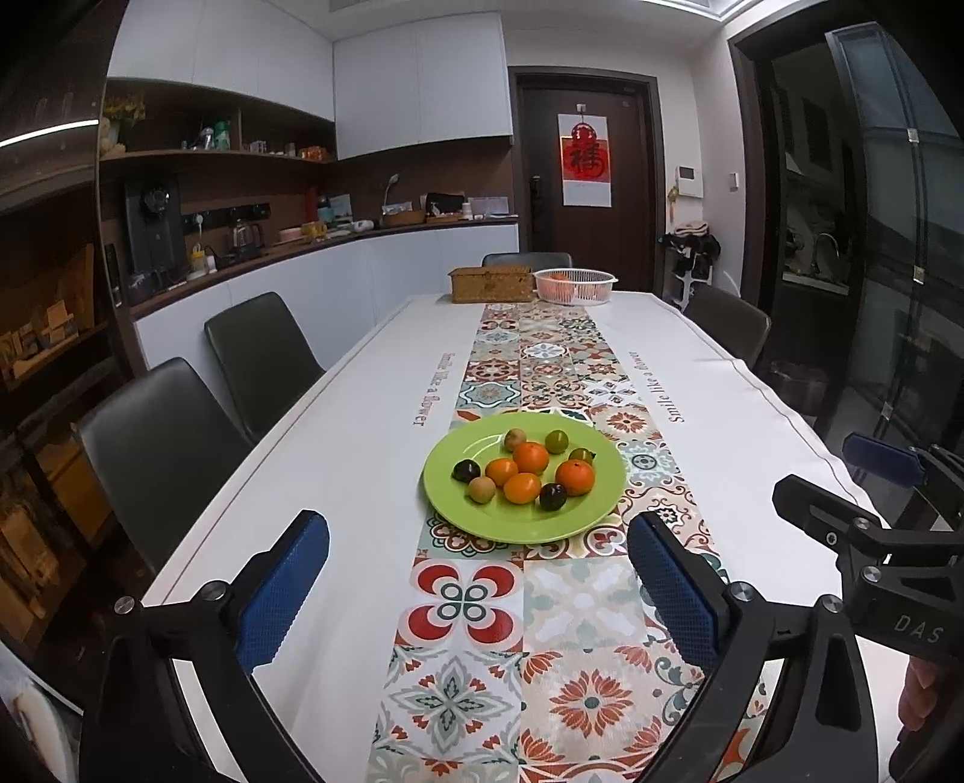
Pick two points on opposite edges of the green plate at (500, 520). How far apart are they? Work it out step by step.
True size: about 21.5 cm
Edge pixels: (422, 477), (625, 477)
Size in pixels = 625 - 422 = 203 px
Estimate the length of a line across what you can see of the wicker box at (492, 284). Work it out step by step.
True size: about 24.7 cm
Edge pixels: (452, 285), (532, 284)
Size in pixels = sqrt((532 - 452)^2 + (285 - 284)^2) = 80 px
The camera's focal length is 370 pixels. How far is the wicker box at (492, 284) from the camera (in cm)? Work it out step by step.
Depth = focal length * true size / size in pixels = 370 * 24.7 / 80 = 114.2 cm
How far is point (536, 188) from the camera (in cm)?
210.7
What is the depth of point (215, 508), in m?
0.37
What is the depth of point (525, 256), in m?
1.35
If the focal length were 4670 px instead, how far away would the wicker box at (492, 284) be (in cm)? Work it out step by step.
Depth = focal length * true size / size in pixels = 4670 * 24.7 / 80 = 1441.9 cm
